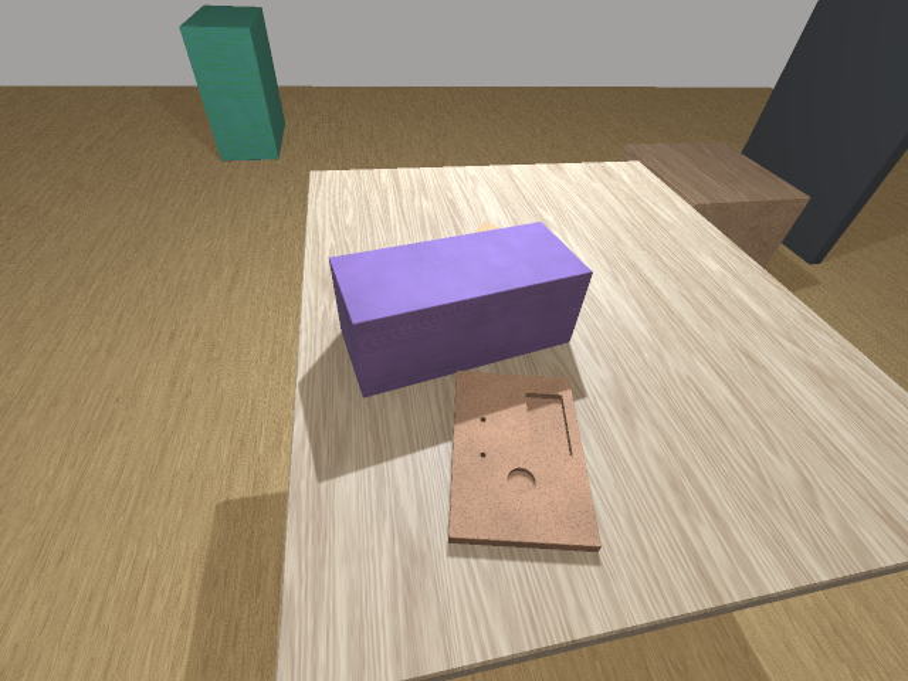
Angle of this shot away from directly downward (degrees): 46
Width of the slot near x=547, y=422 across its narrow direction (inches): 1.5
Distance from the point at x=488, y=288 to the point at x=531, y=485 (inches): 7.2
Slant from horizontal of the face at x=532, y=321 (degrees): 90
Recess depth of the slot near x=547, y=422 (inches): 0.3
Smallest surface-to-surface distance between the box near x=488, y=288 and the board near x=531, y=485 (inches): 0.2
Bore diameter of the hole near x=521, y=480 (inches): 1.0
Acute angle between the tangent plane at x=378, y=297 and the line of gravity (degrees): 90
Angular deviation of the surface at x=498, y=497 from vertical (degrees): 90
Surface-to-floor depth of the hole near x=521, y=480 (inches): 0.2
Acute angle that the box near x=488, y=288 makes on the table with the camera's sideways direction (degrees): 22
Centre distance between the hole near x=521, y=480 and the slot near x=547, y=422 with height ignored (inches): 2.7
